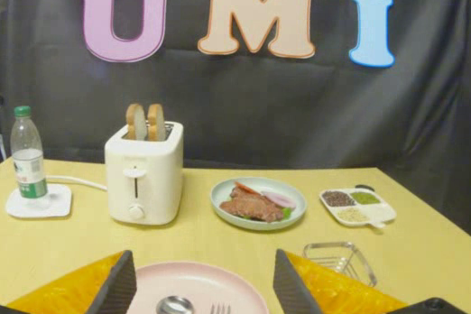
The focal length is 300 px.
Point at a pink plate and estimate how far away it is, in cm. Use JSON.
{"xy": [203, 282], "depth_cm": 35.4}
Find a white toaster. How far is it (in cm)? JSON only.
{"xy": [143, 162], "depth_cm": 45.6}
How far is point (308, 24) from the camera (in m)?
0.78
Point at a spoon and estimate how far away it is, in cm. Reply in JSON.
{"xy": [175, 307], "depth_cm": 30.4}
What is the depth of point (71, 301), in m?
0.08
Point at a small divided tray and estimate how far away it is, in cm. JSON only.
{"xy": [355, 206], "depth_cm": 56.8}
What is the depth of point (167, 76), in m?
0.82
